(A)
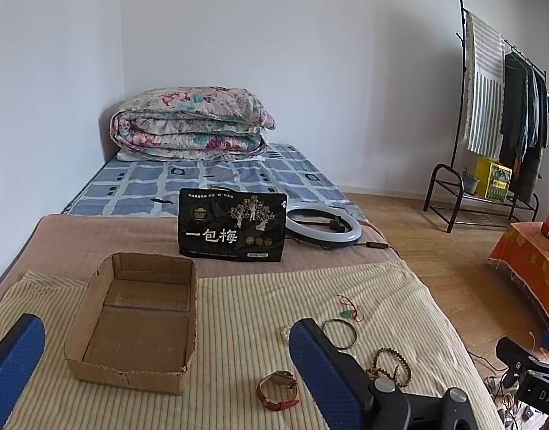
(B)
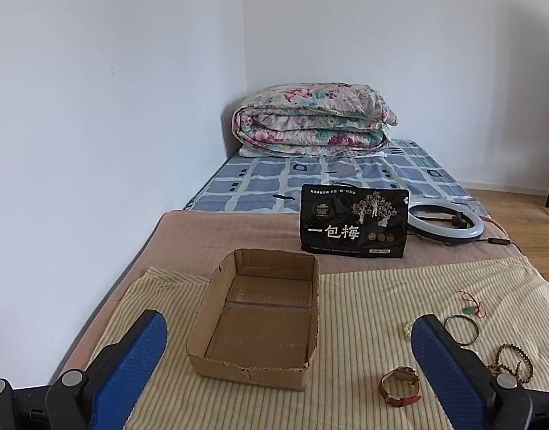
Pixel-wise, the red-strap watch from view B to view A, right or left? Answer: left
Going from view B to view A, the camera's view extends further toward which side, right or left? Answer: right
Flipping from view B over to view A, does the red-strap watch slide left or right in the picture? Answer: left
